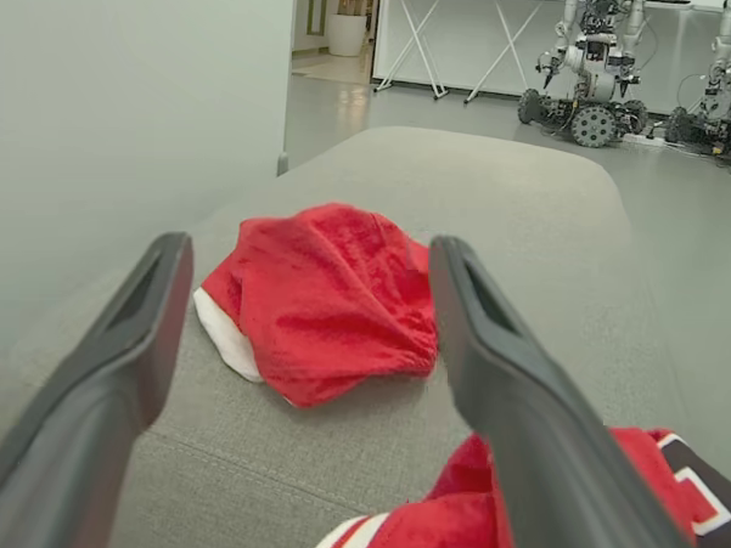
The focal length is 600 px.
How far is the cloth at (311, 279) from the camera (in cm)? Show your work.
Physical size ≈ 13.2 cm
Edges: (298, 213), (334, 397)
Size in the image = √((334 - 298)² + (397 - 213)²) = 187 px
Depth = focal length × physical size / size in the image = 600 × 13.2 / 187 = 42.4 cm
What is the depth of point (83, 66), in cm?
82.2
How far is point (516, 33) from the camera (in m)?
3.89
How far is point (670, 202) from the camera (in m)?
2.21
